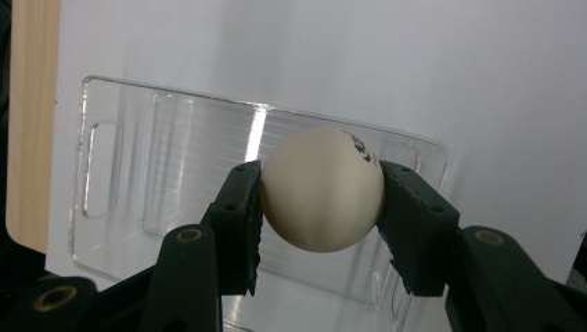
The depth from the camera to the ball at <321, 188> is 7 cm.
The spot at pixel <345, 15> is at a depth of 24 cm.
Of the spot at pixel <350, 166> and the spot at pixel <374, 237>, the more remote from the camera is the spot at pixel <374, 237>.
